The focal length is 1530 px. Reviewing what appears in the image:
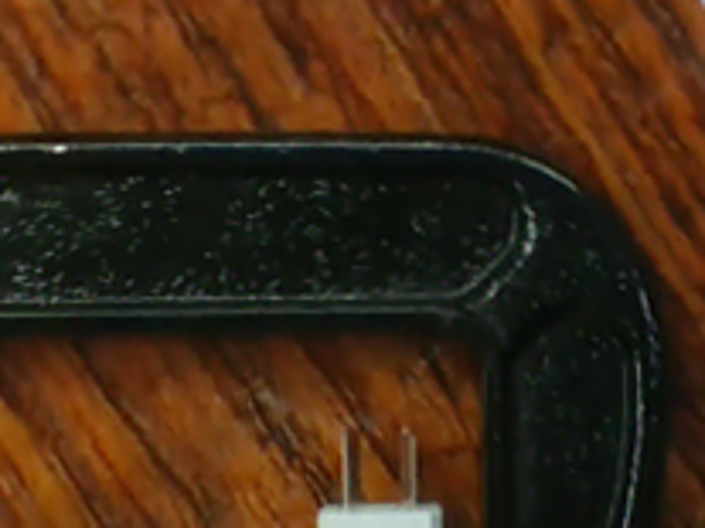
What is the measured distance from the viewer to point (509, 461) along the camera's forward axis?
0.334 metres

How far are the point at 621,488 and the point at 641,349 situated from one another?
31 mm

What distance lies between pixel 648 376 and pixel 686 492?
1.29 inches

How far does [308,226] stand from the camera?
34.3 cm

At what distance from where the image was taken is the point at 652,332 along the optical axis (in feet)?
1.094

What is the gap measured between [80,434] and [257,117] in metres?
0.085

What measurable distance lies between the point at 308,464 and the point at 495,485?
0.156 ft

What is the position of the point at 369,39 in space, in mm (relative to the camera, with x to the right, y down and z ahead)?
(4, -51, 355)

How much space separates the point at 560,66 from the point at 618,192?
0.031 meters

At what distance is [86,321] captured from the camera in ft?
1.148

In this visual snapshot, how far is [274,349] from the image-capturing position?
1.167ft

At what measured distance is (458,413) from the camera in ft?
1.152

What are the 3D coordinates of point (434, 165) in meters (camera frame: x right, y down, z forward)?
(0.018, -0.022, 0.341)

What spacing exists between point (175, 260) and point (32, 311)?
0.035 m

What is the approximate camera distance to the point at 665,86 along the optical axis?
347 mm

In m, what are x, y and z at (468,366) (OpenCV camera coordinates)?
(0.027, 0.023, 0.350)

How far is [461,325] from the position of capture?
0.336m

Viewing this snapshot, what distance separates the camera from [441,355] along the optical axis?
1.153ft
